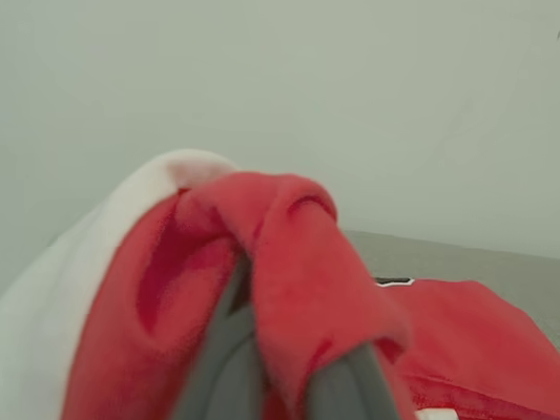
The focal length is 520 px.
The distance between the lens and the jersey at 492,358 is 29.0cm.
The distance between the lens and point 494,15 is 56.8cm.
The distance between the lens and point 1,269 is 71.1cm.
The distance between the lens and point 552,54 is 58.7cm.
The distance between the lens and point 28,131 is 62.0cm.
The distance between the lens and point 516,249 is 71.1cm.
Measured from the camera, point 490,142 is 63.9cm away.
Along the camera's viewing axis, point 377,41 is 58.0cm out.
